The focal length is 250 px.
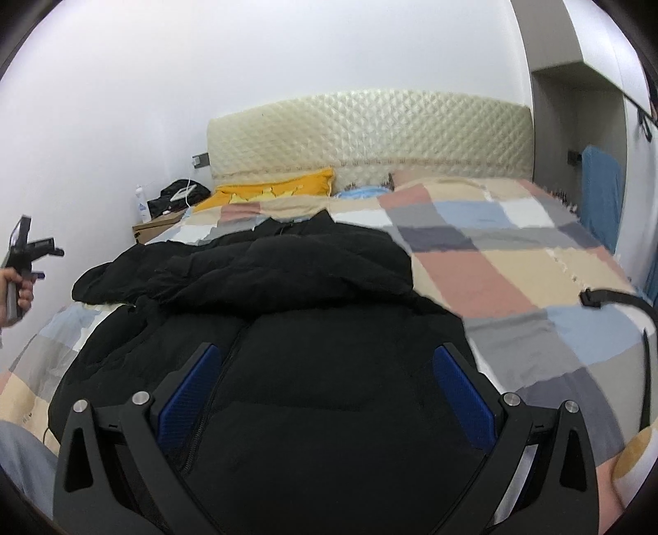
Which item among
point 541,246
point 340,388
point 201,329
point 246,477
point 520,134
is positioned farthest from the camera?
point 520,134

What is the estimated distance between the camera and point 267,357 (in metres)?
0.27

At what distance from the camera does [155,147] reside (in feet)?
4.05

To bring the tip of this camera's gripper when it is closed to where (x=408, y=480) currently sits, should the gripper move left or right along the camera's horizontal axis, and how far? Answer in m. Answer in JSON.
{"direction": "right", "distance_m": 0.060}

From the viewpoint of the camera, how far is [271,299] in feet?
1.10

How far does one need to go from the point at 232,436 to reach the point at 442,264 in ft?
1.59

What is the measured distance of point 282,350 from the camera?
0.28 metres

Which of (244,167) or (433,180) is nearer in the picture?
(433,180)

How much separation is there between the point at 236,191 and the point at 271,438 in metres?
1.11

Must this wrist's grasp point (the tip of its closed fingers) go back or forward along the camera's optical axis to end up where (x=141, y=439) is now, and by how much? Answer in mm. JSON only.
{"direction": "back", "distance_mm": 85}

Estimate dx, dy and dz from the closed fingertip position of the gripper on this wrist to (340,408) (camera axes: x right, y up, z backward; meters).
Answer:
(0.011, -0.087, -0.074)

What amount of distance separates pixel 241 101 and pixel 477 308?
4.700 ft

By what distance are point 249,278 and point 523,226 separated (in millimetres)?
814

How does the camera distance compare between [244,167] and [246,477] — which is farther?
[244,167]

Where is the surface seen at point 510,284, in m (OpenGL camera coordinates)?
(0.366, -0.027, -0.406)

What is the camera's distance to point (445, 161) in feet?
3.26

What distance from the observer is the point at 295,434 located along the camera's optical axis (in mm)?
179

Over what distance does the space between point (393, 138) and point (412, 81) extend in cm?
35.0

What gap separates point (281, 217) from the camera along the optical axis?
0.86m

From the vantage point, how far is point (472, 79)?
0.83 metres

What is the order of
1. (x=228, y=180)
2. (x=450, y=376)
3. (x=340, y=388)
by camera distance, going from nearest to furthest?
(x=450, y=376) → (x=340, y=388) → (x=228, y=180)

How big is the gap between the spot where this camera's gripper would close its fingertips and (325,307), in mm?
214

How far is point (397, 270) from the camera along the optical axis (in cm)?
39.3

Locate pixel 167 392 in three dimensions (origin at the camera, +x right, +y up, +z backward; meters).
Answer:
(-0.057, -0.043, -0.069)

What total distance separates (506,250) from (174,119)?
6.024 feet

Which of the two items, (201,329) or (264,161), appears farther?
(264,161)

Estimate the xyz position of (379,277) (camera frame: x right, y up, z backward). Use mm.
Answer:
(74, -9, -351)
